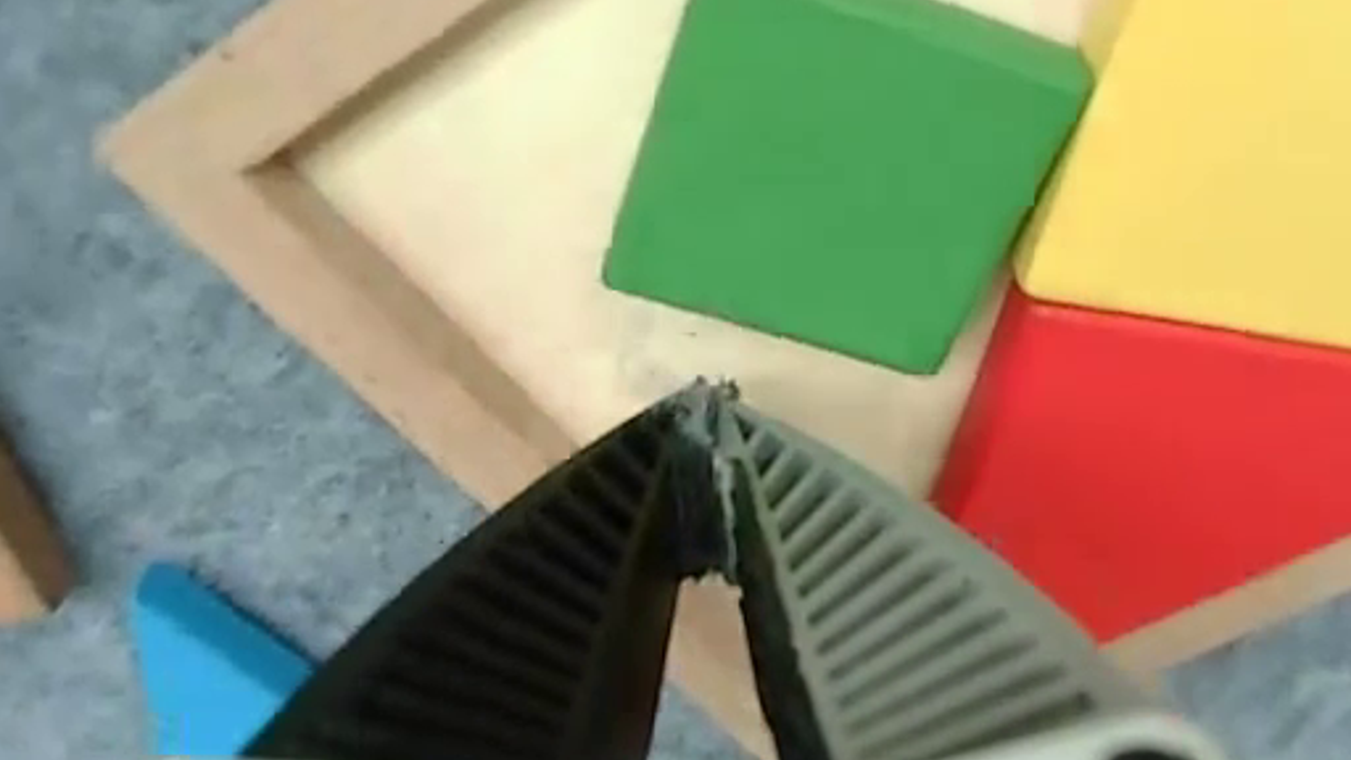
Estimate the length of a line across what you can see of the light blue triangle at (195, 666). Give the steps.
Real size ~ 1.7 cm
Endpoints: (156, 721), (236, 610)
Apparent size = sqrt((236 - 156)**2 + (721 - 610)**2) = 137 px
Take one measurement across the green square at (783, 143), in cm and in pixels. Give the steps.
Real size ~ 3.5 cm
Endpoints: (656, 101), (1019, 222)
Apparent size = sqrt((1019 - 656)**2 + (222 - 101)**2) = 383 px
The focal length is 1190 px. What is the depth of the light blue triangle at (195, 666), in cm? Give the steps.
Depth = focal length * real size / apparent size = 1190 * 1.7 / 137 = 14.8 cm
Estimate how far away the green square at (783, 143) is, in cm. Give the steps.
Depth = focal length * real size / apparent size = 1190 * 3.5 / 383 = 10.9 cm
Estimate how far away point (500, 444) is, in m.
0.126
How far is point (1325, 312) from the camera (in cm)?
11.7
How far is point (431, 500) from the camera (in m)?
0.142
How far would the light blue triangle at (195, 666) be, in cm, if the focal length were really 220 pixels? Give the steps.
Depth = focal length * real size / apparent size = 220 * 1.7 / 137 = 2.7 cm
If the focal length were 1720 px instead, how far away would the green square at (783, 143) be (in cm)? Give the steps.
Depth = focal length * real size / apparent size = 1720 * 3.5 / 383 = 15.7 cm
